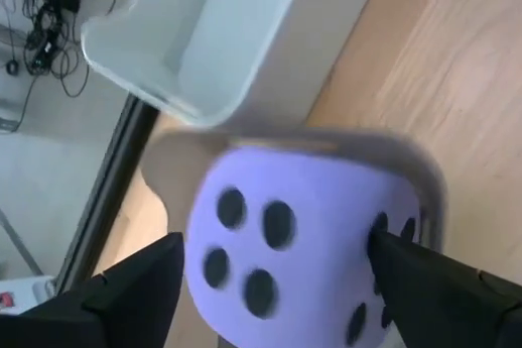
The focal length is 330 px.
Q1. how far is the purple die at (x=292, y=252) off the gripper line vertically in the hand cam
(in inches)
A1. It's 0.3 in down.

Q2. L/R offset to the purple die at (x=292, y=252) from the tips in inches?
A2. Should be 0.3 in to the right.

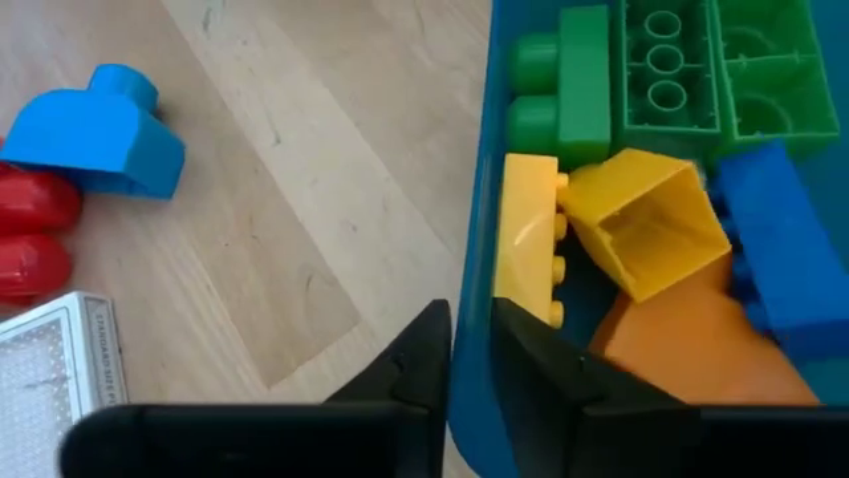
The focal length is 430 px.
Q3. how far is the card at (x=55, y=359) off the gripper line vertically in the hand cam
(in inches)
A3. It's 1.9 in down.

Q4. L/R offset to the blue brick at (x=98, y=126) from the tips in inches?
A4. Should be 6.1 in to the left.

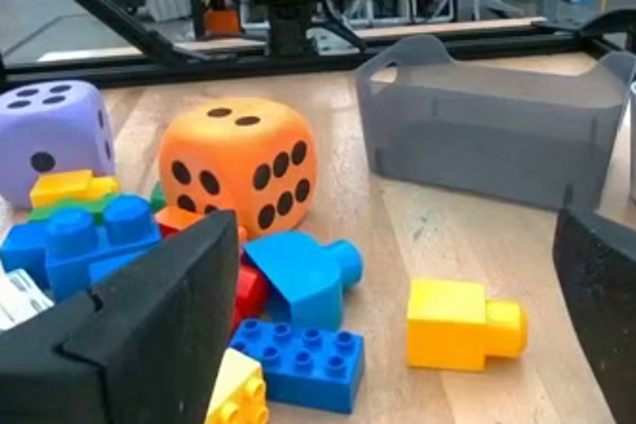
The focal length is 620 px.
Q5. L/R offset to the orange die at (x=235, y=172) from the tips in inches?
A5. Should be 2.8 in to the left.

